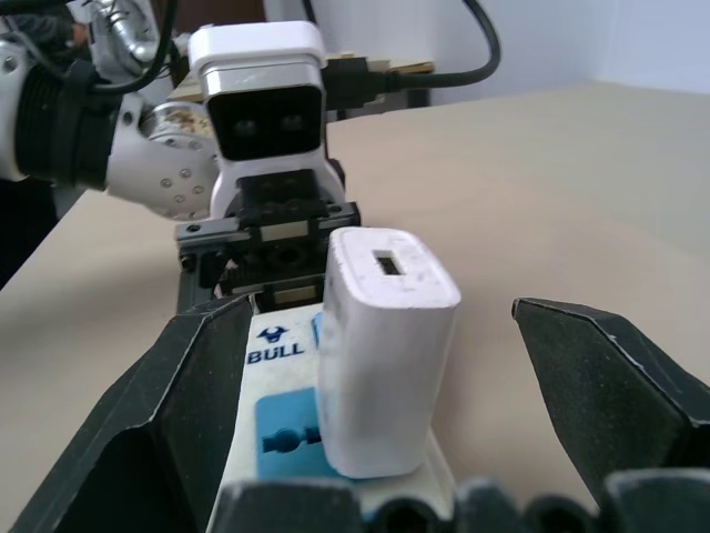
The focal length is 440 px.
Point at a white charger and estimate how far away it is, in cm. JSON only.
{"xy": [391, 300], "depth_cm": 8.6}
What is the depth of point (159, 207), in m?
0.241
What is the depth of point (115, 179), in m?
0.225
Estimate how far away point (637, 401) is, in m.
0.065
